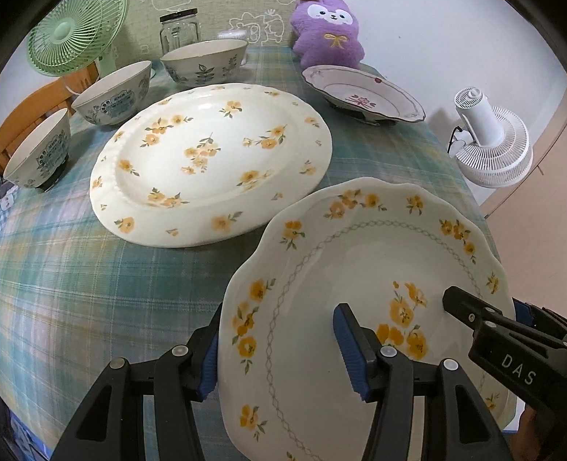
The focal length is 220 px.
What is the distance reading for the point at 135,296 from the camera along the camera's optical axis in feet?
0.40

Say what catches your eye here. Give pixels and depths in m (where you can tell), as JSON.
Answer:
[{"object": "glass jar", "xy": [179, 27]}, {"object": "purple plush toy", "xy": [327, 27]}, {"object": "wooden chair", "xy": [26, 111]}, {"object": "red-patterned plate", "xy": [360, 93], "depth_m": 0.288}, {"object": "green fan", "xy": [76, 31]}, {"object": "large round yellow-flowered plate", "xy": [211, 159], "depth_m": 0.181}]

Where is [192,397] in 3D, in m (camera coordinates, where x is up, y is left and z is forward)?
(-0.056, 0.032, 0.056)

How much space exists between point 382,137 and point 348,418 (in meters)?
0.27

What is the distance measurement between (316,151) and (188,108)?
6.06 inches

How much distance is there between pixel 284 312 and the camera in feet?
0.36

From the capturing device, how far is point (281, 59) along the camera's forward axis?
36.9 cm

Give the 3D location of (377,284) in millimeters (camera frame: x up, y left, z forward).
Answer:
(-33, -60, 132)

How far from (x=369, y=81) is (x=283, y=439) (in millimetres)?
434

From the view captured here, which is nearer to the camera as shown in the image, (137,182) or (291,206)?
(291,206)

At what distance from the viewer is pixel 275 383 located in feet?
0.29

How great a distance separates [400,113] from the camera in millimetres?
261

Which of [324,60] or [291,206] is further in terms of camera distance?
[324,60]

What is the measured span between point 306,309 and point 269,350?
3.1cm

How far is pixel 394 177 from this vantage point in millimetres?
196

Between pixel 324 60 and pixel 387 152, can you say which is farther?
pixel 324 60

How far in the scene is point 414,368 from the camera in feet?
0.21

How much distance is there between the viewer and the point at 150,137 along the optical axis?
0.18 meters
